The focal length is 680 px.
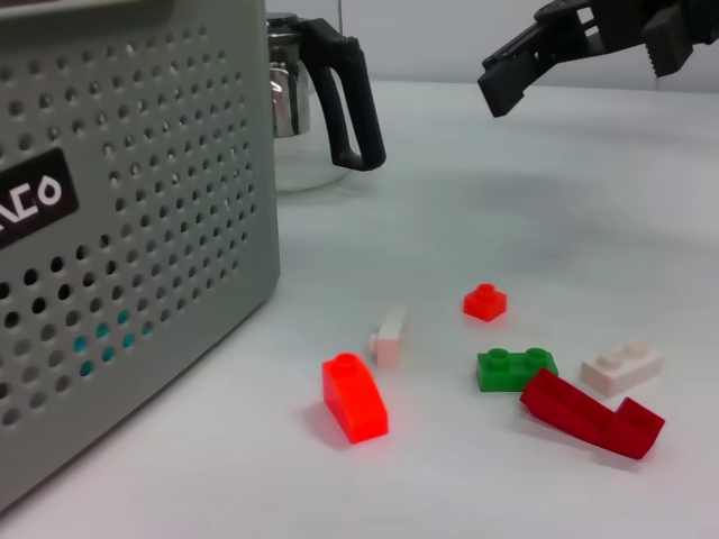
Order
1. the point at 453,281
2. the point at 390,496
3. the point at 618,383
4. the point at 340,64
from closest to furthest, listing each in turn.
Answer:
the point at 390,496, the point at 618,383, the point at 453,281, the point at 340,64

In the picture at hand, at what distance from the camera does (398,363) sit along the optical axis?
1.020 feet

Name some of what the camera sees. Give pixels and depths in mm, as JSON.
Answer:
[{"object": "bin wall", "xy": [125, 257], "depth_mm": 254}]

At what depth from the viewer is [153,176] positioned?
26.1 cm

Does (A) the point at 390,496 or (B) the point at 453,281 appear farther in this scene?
(B) the point at 453,281

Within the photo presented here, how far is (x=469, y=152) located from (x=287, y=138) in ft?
0.550

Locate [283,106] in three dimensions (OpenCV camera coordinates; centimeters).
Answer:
(-5.1, -12.6, 51.3)

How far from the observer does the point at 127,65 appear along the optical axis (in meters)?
0.239

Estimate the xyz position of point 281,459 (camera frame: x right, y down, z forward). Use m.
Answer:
(-0.027, 0.070, 0.257)

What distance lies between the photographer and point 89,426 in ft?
0.832

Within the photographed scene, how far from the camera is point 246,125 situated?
31.1 centimetres

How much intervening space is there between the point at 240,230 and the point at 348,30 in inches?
25.62

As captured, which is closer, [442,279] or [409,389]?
[409,389]

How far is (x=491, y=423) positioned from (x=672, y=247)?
0.208m

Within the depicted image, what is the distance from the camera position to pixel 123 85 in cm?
24.0

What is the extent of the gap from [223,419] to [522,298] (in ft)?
0.560

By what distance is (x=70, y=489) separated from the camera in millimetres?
249

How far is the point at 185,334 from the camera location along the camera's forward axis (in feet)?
0.962
